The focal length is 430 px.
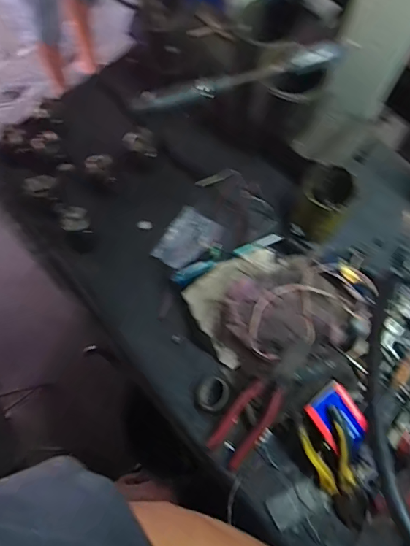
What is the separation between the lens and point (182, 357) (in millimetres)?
658

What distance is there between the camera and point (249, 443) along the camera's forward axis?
1.951ft

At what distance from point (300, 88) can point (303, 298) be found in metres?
0.27

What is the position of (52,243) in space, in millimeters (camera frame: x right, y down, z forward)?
(-247, -48, 703)

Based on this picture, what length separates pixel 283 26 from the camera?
0.58 metres

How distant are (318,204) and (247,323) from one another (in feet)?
0.64

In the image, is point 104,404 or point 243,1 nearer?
point 243,1

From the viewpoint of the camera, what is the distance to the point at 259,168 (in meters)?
0.77

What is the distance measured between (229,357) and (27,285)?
3.467ft

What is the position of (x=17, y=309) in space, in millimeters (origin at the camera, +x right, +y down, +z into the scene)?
(-636, 123, 1463)

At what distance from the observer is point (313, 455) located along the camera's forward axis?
57.3 cm

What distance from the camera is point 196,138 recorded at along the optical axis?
0.80 m

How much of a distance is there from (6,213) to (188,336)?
40.3 cm

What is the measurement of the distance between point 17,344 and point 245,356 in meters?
1.04

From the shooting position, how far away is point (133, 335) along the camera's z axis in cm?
68.8

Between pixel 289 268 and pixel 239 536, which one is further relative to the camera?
pixel 289 268

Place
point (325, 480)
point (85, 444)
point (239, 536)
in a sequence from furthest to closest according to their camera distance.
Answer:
point (85, 444)
point (325, 480)
point (239, 536)

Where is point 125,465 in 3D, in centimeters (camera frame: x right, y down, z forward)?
(-25.3, 61.0, 137.8)

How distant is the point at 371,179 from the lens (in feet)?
2.50

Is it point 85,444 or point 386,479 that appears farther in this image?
point 85,444

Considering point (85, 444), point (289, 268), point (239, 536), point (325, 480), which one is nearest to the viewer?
point (239, 536)

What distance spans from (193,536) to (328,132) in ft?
1.93

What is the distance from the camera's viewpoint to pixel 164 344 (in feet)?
2.20
